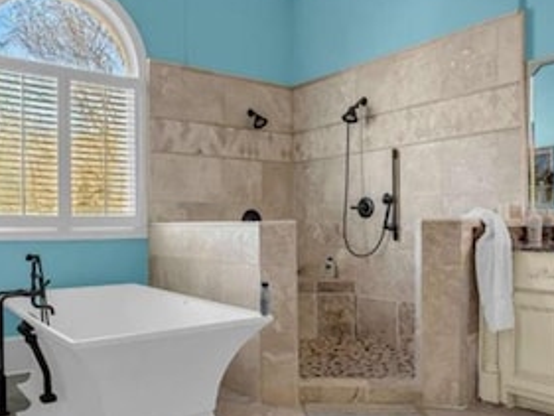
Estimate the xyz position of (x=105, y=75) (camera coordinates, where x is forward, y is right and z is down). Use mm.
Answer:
(3709, -1275, -961)

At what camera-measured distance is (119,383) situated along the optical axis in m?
2.10

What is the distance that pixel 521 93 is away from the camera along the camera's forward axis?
330 cm

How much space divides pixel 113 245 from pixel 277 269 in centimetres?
150

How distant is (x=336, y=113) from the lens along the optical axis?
4.40 metres

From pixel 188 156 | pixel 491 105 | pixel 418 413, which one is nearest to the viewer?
pixel 418 413

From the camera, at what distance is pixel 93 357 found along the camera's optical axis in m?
1.97

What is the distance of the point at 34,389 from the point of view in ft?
9.13

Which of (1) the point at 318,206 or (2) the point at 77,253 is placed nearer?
(2) the point at 77,253

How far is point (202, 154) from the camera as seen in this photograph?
4.16 metres

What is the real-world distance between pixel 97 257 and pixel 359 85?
2.43m

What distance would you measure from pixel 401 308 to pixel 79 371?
8.04 ft

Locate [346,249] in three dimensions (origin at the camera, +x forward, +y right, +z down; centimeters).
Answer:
(428, 54, 35)

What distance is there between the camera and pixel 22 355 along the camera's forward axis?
3204 mm

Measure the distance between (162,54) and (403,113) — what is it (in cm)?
188

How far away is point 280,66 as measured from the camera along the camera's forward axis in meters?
4.79

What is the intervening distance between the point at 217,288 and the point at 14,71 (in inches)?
78.3

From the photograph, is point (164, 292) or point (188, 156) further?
point (188, 156)

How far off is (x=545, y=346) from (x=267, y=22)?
11.2ft

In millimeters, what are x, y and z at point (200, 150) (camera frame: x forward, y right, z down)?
(4145, -646, -455)

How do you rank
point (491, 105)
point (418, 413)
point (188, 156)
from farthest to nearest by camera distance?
point (188, 156), point (491, 105), point (418, 413)

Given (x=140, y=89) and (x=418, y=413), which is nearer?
(x=418, y=413)

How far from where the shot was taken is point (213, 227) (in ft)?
10.4
